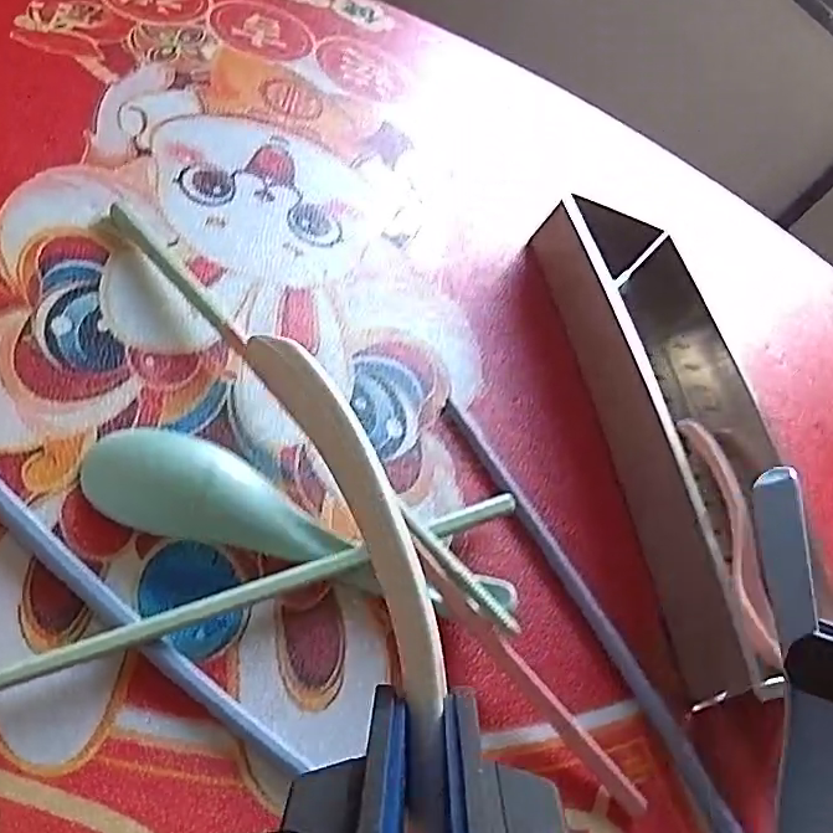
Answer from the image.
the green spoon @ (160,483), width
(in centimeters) 2.8 cm
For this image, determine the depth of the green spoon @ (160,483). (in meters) 0.215 m
